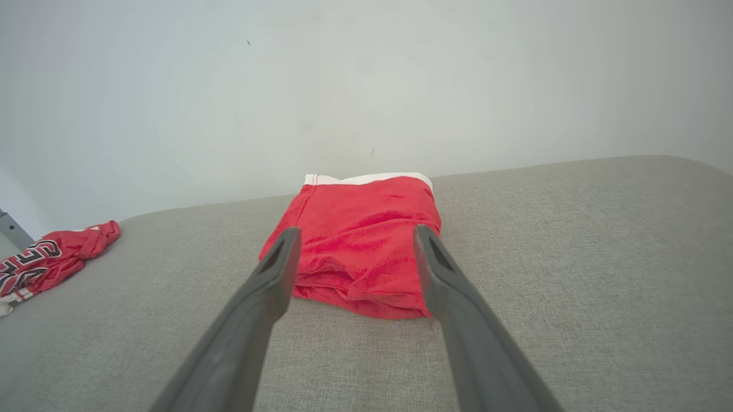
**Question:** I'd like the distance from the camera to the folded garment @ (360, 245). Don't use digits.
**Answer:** twenty-four centimetres

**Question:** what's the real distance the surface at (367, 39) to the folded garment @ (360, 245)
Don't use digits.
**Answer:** forty-two centimetres

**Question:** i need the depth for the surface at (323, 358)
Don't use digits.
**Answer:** twenty-two centimetres

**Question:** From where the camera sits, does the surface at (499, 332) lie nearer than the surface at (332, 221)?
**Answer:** yep

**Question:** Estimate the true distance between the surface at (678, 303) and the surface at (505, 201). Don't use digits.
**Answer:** eighteen centimetres

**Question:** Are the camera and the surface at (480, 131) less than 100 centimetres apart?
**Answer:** yep

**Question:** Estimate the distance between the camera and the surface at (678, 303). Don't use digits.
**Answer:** nineteen centimetres

